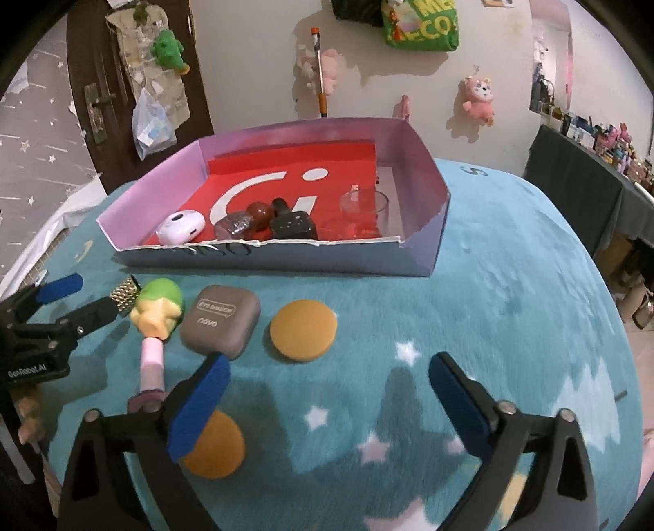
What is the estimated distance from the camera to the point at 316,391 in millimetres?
127

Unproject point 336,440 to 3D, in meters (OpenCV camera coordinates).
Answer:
(0.004, 0.078, 0.107)

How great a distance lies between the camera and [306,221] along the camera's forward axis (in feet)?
0.636

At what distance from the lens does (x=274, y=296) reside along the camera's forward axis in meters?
0.173

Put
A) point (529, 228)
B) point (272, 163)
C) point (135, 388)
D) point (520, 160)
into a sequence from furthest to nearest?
point (520, 160) > point (272, 163) > point (529, 228) > point (135, 388)

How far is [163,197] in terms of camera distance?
263 millimetres

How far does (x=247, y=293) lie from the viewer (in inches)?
6.07

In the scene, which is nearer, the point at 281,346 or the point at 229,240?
the point at 281,346

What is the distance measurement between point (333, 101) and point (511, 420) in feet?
4.328

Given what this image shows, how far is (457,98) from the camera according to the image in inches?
32.83

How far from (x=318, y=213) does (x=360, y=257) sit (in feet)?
0.317

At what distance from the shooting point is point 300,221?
0.194 m

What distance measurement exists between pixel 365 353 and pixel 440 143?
130.2 centimetres

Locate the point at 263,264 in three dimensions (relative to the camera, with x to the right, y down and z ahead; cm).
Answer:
(-4.7, -1.4, 17.9)

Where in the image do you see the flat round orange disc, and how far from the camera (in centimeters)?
(303, 331), 13.4 centimeters

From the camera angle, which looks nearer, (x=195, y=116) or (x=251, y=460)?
(x=251, y=460)

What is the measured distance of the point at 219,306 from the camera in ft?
0.487

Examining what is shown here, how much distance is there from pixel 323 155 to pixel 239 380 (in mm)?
293
